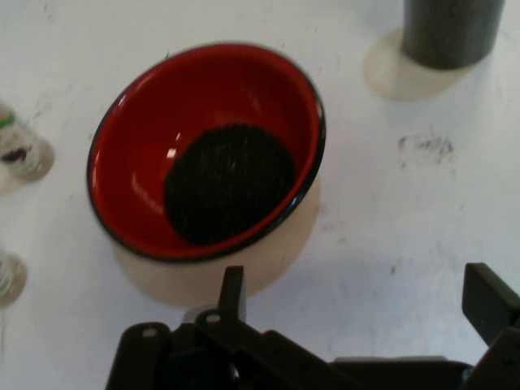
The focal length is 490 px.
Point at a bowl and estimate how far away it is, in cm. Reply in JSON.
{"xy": [206, 154], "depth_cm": 36.2}
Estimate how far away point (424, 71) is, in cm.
35.7
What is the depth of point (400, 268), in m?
0.300
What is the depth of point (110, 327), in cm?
33.6
